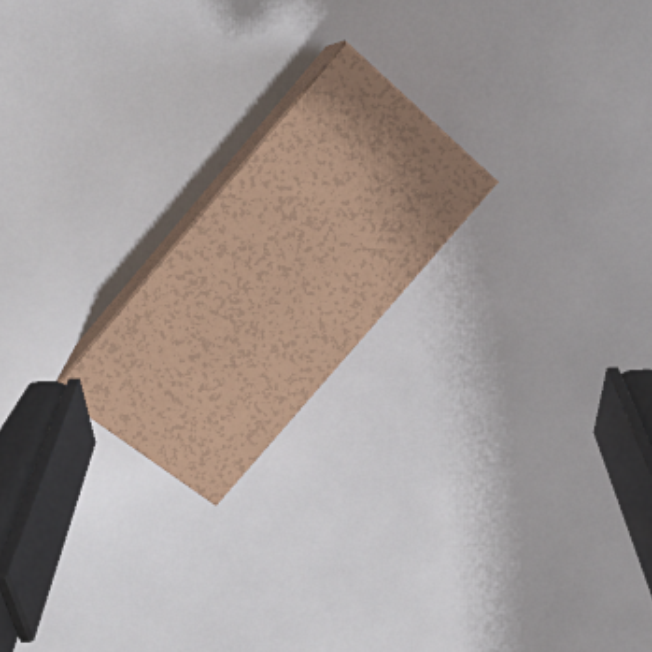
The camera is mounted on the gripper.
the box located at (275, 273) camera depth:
9 inches
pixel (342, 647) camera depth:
12 inches
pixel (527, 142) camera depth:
10 inches
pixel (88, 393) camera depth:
9 inches
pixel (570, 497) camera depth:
12 inches
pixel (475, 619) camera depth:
12 inches
